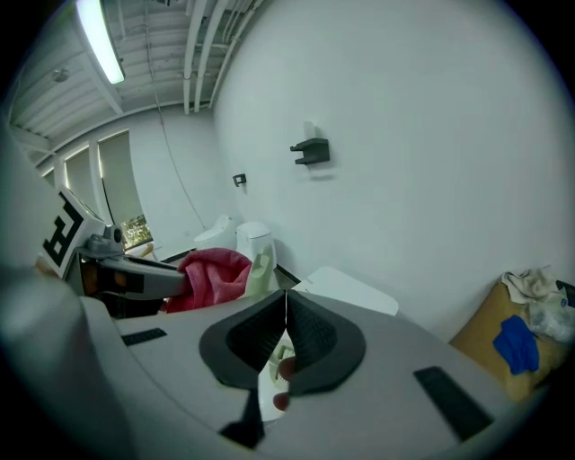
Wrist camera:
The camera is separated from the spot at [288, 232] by 1.058 meters.
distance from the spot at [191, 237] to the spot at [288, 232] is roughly 2.038 meters
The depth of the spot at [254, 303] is 0.086 meters.
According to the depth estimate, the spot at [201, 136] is 1.856 meters from the camera.
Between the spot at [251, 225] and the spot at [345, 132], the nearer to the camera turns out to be the spot at [345, 132].
